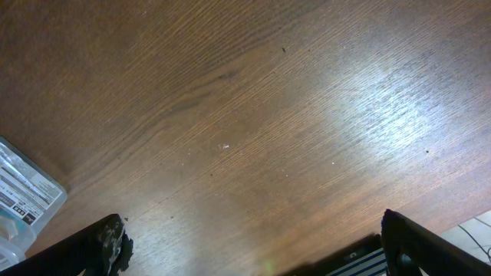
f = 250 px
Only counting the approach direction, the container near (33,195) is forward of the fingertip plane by 14.3 cm.
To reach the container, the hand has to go left.
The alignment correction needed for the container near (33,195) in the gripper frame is 22.8 cm to the left and 9.6 cm down.
